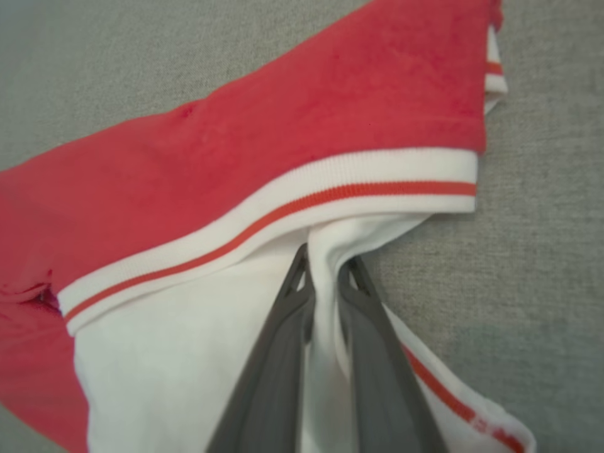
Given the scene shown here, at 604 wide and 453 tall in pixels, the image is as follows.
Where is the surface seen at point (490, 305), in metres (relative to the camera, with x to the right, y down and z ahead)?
(0.050, 0.021, 0.080)

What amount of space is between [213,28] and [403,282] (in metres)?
0.146

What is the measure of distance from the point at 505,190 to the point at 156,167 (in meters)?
0.127

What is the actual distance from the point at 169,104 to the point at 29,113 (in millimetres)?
140

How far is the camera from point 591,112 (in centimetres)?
7.8

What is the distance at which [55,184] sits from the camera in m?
0.154

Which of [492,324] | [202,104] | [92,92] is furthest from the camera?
[92,92]

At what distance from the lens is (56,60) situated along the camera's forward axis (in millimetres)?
212

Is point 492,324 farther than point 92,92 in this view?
No

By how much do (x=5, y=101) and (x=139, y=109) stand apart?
170mm

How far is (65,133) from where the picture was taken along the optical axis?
7.02 inches

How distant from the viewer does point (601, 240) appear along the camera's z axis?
7.2 centimetres

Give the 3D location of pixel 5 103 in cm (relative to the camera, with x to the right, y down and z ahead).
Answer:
(-22.5, -9.3, 23.2)

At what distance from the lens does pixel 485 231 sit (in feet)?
0.273

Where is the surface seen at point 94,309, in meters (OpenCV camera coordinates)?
(-0.079, 0.032, 0.120)

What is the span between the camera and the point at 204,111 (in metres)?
0.123

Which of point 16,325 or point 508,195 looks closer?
point 508,195

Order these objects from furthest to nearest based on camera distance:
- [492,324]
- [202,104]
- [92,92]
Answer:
[92,92]
[202,104]
[492,324]

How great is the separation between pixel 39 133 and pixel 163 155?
12.7 centimetres

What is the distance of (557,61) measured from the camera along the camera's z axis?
8.4cm

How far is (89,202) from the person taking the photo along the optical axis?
0.142 meters

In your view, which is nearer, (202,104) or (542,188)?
(542,188)

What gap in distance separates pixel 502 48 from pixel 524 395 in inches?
3.93
